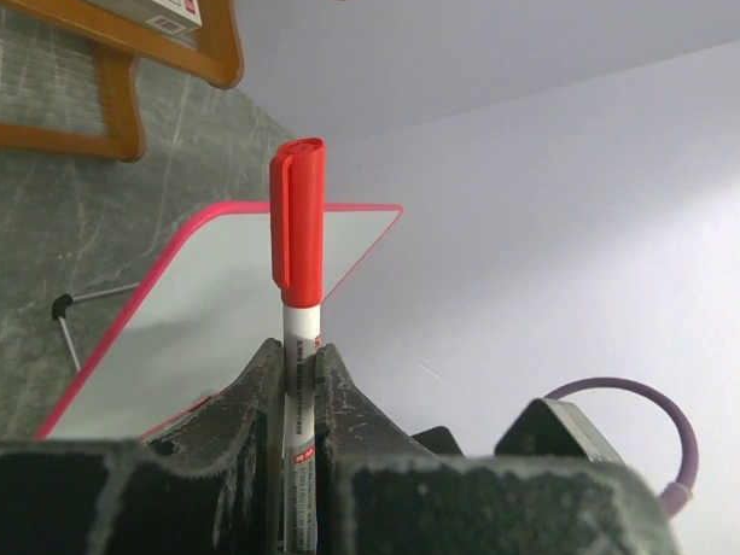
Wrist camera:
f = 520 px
Question: From the camera, how far is pixel (386, 436)? (Unit: cm) Just the number.
Answer: 8

Question: From the camera, how far is pixel (658, 204)? (Unit: cm) Just the number.
Answer: 84

Question: From the camera, how far is pixel (578, 268)? (Unit: cm) Just the number.
Answer: 86

Question: From the camera, how far is pixel (739, 35)? (Unit: cm) Just the number.
Answer: 83

Question: From the camera, how far is pixel (251, 140)? (Unit: cm) Just the number.
Answer: 84

